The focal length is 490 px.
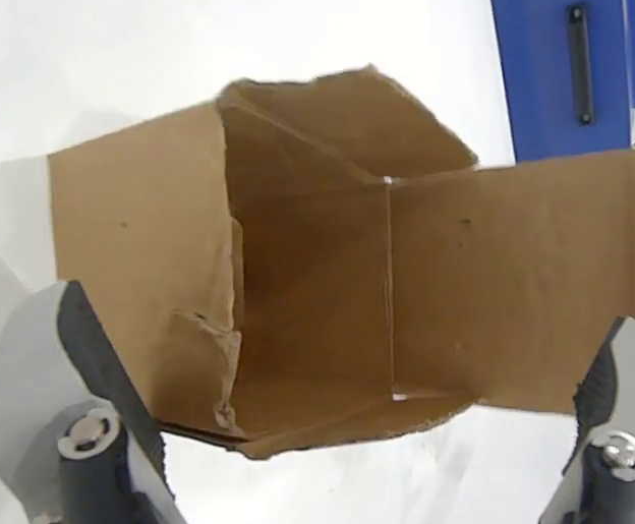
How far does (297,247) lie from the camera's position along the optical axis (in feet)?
0.671

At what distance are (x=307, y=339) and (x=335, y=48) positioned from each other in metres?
0.185

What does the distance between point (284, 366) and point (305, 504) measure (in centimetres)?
10.0

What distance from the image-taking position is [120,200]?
141 mm

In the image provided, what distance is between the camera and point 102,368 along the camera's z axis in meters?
0.094

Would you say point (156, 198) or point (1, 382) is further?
point (156, 198)

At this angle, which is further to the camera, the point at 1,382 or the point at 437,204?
the point at 437,204

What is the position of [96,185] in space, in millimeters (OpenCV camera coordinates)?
(-65, -22, 149)

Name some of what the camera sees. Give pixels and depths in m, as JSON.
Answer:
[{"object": "carton", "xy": [356, 262], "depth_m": 0.206}]

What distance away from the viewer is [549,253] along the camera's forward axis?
0.570 ft

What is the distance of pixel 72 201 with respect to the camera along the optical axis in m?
0.156

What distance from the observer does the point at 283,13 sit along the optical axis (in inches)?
10.26

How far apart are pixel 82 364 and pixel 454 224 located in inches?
5.66

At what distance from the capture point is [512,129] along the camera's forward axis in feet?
2.008

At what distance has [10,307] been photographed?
15.1 centimetres

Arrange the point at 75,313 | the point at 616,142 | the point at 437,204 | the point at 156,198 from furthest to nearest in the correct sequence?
the point at 616,142
the point at 437,204
the point at 156,198
the point at 75,313

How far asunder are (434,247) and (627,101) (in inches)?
20.51

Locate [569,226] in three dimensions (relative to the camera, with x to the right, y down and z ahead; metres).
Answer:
(0.091, -0.013, 0.170)
